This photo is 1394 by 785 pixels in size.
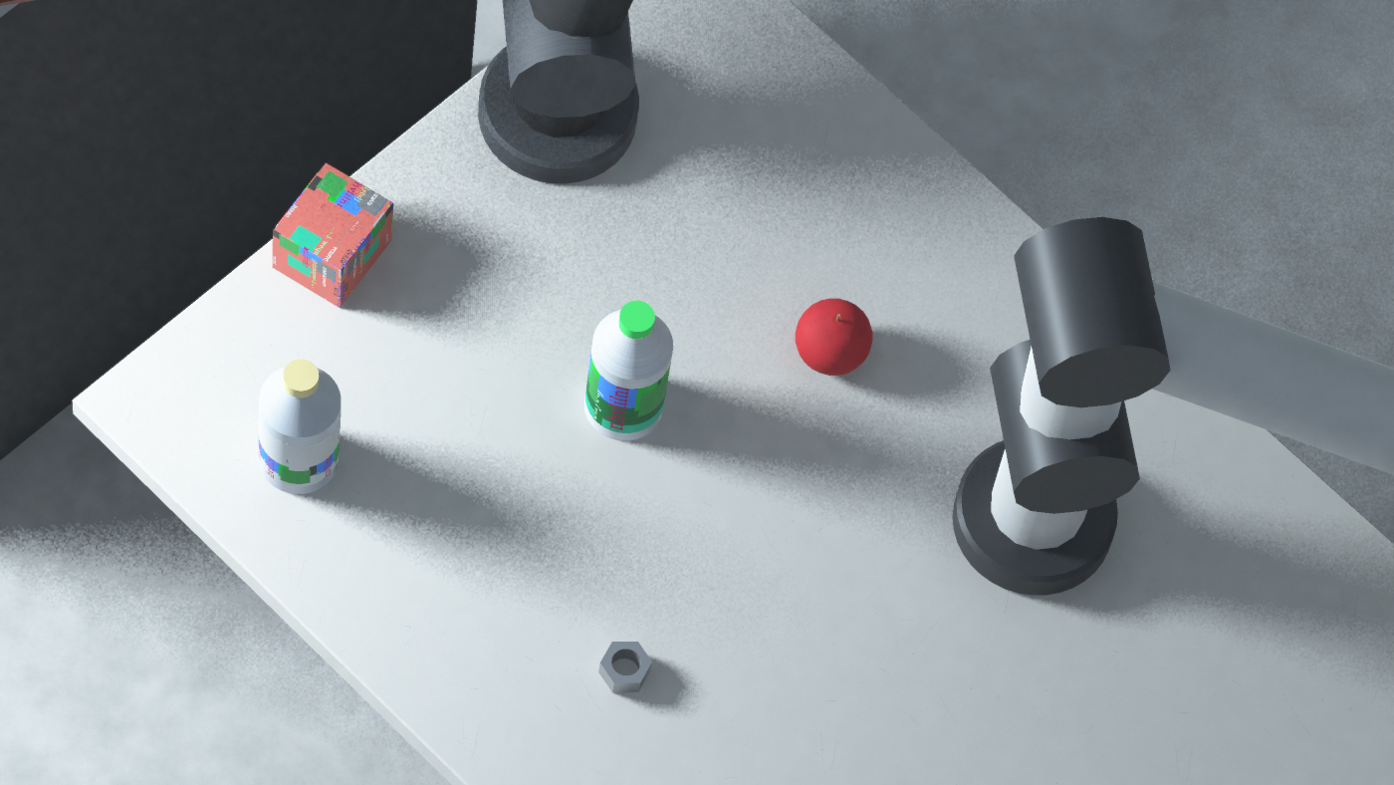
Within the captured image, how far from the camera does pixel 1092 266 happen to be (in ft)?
13.630

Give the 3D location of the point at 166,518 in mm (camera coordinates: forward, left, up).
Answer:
(5206, 528, -125)

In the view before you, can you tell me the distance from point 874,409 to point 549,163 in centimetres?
36.3

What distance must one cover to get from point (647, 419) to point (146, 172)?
70.7 centimetres

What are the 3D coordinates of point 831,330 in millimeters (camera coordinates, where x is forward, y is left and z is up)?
(4548, -117, 54)

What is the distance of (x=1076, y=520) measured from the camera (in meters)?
4.472

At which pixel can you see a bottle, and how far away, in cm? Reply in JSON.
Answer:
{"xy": [299, 427], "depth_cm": 440.1}

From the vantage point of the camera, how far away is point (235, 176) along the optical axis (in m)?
5.162

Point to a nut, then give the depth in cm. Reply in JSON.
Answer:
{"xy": [630, 654], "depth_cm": 444.7}

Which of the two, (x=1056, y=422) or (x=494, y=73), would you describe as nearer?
(x=1056, y=422)

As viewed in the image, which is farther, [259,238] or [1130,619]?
[259,238]

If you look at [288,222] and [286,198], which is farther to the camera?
[286,198]

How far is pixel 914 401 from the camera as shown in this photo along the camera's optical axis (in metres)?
4.592

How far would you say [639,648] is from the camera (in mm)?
4441

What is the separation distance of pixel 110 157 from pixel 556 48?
60.0cm

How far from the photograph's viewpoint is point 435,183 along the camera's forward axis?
15.263 ft

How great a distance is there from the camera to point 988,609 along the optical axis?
4507mm

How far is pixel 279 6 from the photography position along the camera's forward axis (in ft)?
16.236

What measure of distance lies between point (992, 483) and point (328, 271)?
604 mm
